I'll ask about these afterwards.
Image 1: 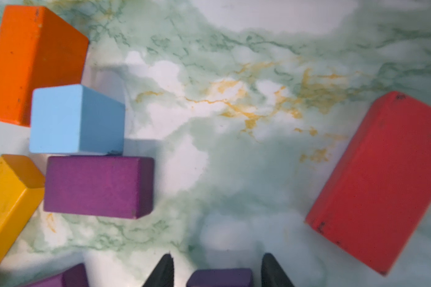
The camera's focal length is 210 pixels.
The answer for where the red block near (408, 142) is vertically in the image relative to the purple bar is up.
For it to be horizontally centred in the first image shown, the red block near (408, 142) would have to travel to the left.
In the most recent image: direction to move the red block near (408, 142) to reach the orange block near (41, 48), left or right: left
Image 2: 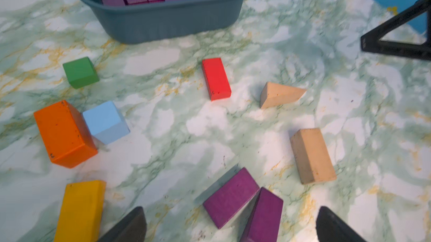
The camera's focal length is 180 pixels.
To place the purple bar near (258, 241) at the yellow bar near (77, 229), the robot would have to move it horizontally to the left in the image.
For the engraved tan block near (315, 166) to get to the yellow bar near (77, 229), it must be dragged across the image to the left.
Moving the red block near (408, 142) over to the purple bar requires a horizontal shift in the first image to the left.
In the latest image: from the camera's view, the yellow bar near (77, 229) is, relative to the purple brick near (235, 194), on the left.
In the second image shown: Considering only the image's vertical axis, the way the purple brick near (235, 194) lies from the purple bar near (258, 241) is up.
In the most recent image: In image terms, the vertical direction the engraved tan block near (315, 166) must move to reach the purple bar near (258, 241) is down.
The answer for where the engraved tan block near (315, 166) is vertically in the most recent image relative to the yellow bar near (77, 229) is up.
